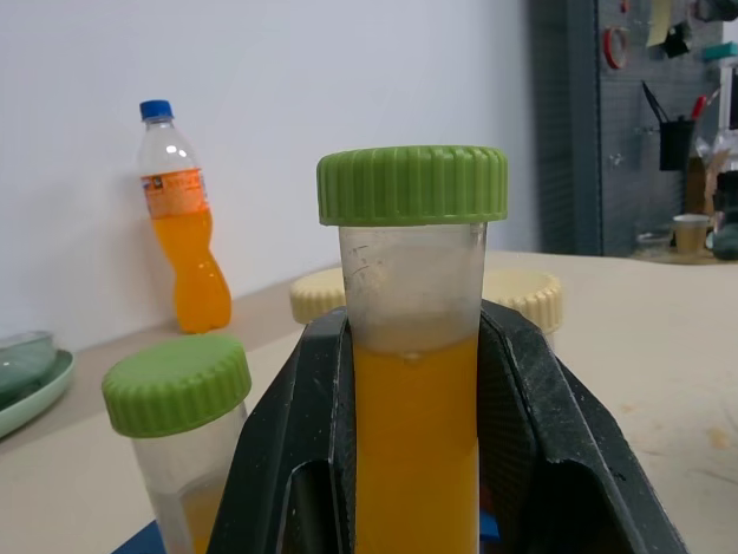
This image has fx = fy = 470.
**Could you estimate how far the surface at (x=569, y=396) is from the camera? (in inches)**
about 2.6 inches

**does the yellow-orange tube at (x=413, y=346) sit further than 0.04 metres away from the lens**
yes

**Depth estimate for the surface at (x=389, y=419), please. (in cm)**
about 8.3 centimetres

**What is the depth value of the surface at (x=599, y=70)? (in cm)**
about 101.2 centimetres

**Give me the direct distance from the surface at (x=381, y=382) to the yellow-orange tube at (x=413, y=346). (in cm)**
about 0.9 centimetres

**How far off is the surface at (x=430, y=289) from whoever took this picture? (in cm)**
about 7.7 centimetres

